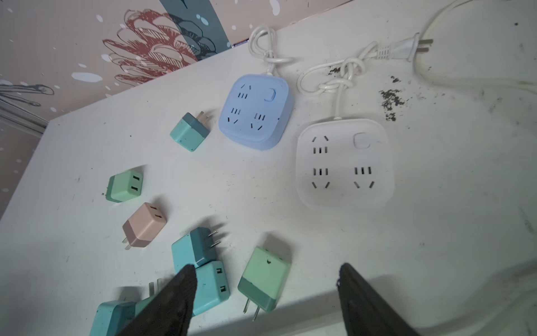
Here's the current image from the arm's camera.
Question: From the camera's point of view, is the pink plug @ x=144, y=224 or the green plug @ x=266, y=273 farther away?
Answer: the pink plug

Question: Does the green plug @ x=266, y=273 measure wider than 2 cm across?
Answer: yes

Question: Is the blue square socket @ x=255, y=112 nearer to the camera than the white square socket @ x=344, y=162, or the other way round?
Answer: the white square socket

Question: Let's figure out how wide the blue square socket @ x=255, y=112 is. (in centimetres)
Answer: 10.1 cm

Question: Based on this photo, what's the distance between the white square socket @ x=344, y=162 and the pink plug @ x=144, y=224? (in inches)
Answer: 10.8 in

